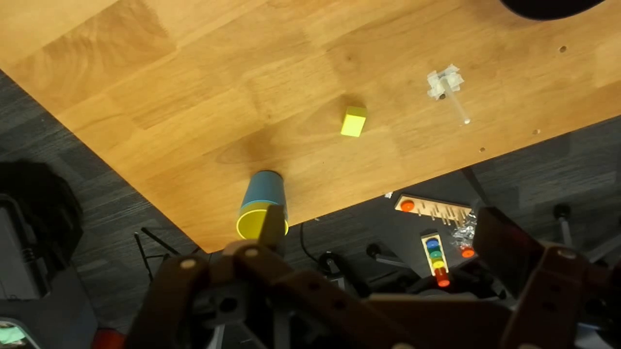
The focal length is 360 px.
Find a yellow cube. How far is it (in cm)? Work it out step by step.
Location: (356, 113)
Edge pixels: (350, 135), (358, 107)
Size in the image = √((358 - 350)² + (135 - 107)²) = 29 px
Actual size ≈ 4.2 cm
Depth = focal length · actual size / size in the image = 360 · 4.2 / 29 = 52.1 cm
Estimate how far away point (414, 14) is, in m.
0.440
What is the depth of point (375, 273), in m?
2.053
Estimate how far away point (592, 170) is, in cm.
159.2
